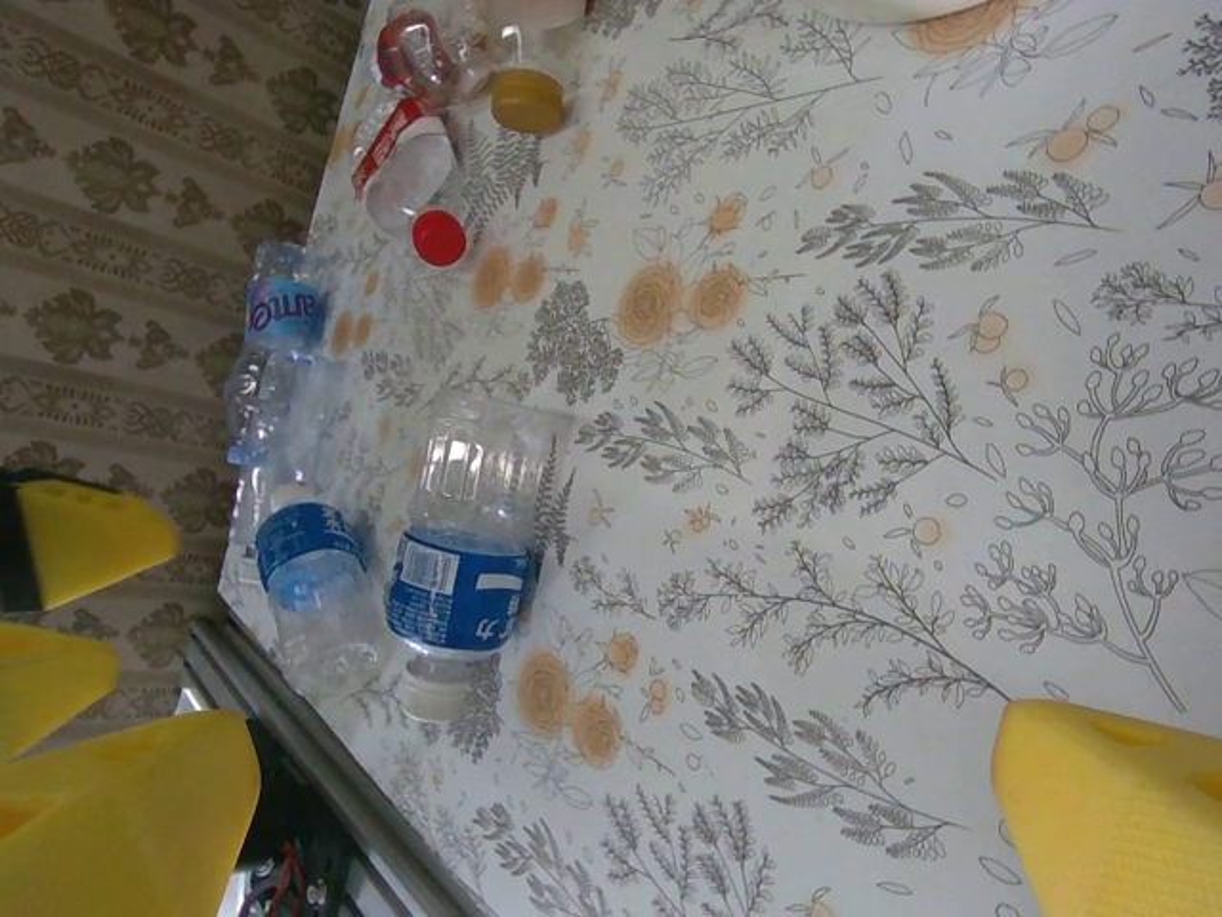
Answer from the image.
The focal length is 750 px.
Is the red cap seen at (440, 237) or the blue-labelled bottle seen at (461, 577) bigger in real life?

the blue-labelled bottle

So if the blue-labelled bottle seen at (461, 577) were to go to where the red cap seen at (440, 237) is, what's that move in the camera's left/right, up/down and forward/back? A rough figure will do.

4 centimeters left, 19 centimeters up and 12 centimeters forward

